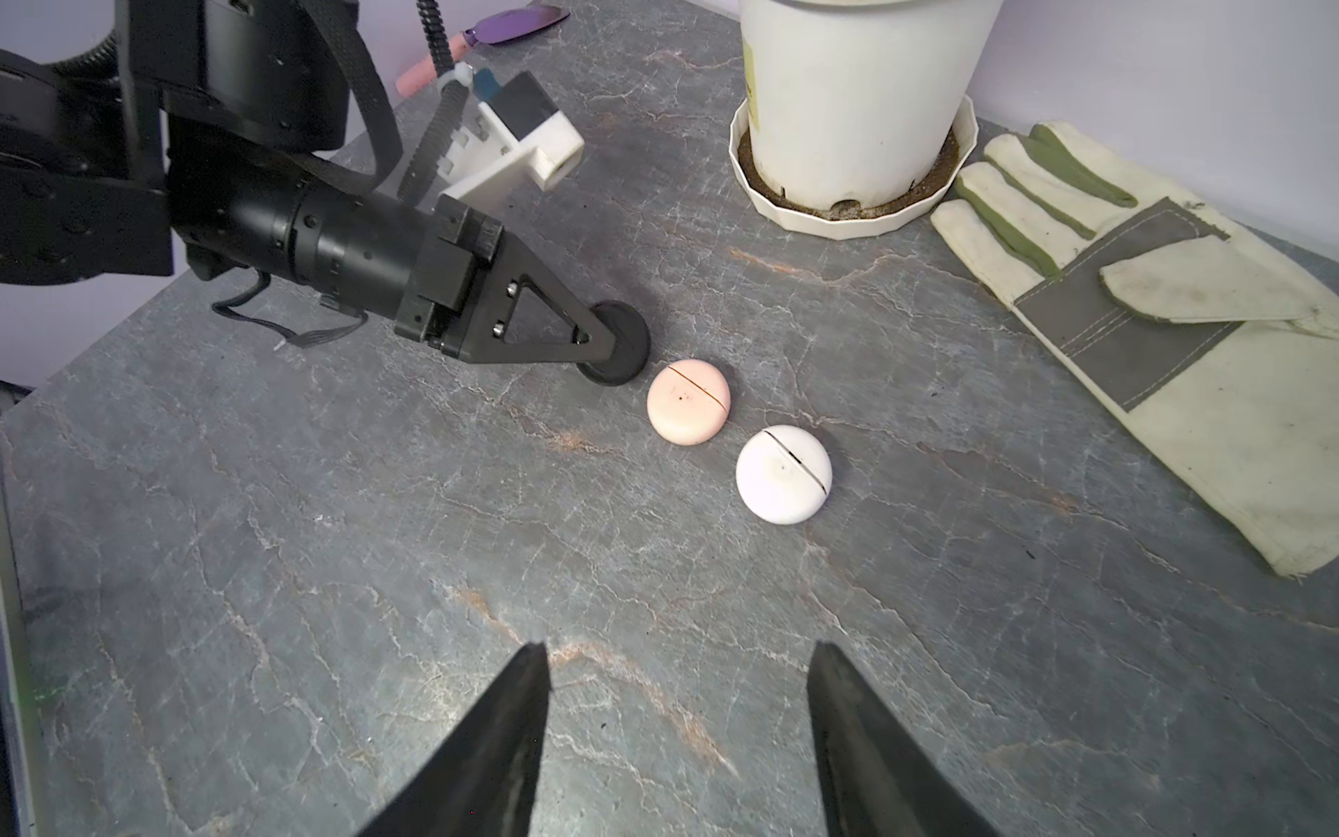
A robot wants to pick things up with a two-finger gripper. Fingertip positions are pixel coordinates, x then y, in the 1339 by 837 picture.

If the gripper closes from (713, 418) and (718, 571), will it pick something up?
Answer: No

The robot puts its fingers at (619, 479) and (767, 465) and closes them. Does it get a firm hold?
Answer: No

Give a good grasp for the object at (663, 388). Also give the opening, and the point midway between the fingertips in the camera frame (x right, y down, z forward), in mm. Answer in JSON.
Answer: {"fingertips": [[637, 430], [743, 386]], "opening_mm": 69, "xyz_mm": [8, 4, 286]}

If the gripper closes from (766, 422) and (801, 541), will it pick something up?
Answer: Yes

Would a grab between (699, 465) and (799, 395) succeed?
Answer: No

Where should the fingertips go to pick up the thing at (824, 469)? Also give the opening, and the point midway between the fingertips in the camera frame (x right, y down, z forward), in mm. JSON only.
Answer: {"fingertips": [[718, 471], [848, 487]], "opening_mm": 70, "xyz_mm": [58, 40, 260]}

